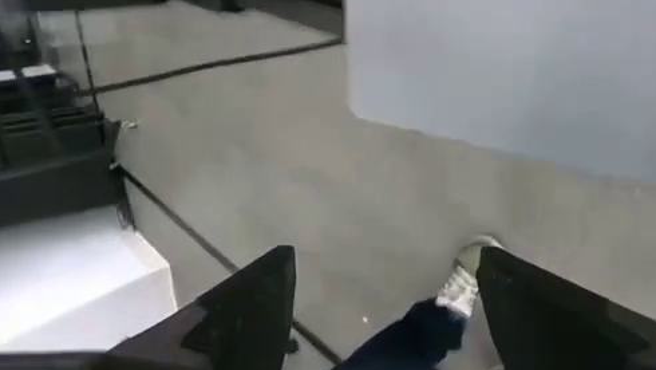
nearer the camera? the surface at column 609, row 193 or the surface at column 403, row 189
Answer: surface at column 609, row 193
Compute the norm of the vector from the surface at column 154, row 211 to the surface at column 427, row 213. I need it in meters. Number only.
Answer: 1.85
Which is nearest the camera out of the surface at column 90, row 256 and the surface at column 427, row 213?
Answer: surface at column 427, row 213
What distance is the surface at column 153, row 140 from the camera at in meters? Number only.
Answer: 2.15
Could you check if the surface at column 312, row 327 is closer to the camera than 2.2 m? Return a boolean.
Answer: true
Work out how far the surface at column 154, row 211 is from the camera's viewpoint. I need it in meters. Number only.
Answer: 2.46
